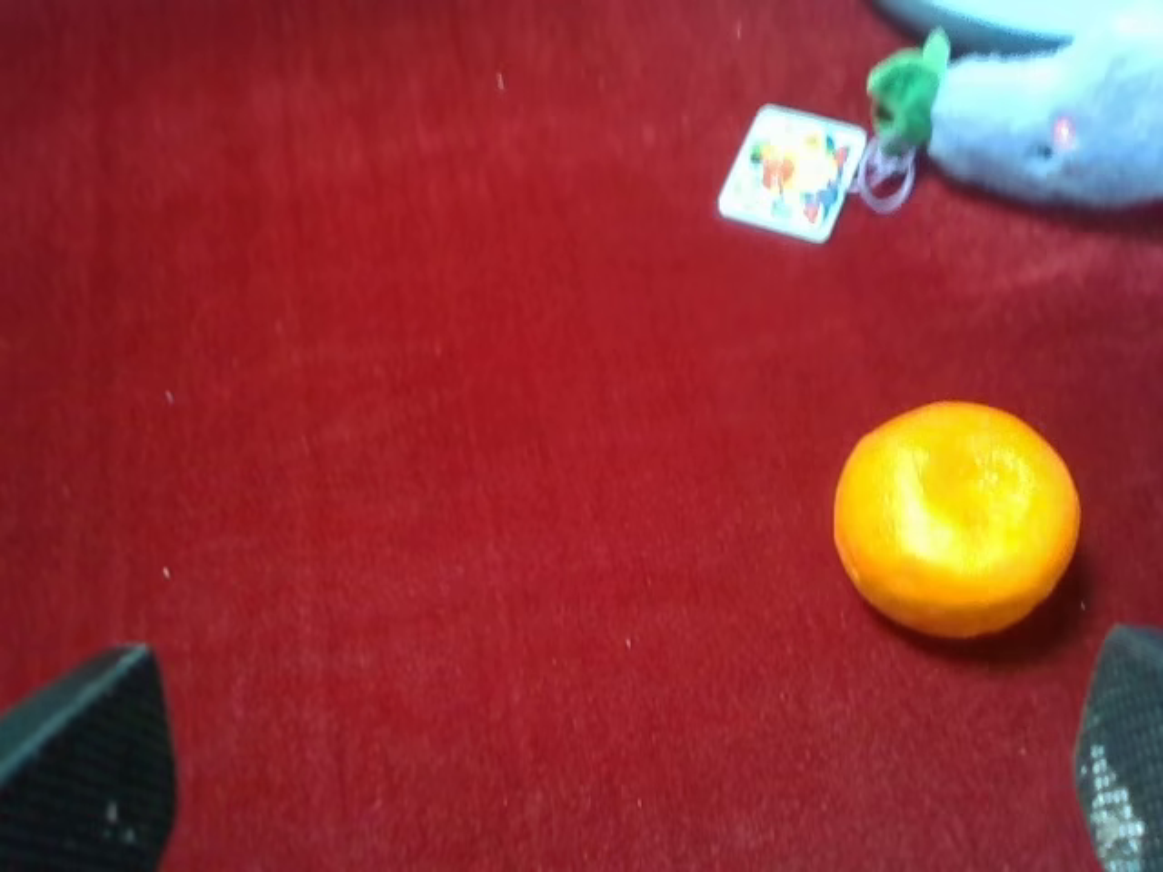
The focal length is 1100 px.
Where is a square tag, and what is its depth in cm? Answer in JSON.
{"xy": [793, 173], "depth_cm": 47.0}
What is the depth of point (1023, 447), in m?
0.341
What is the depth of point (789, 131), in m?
0.481
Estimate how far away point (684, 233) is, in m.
0.456
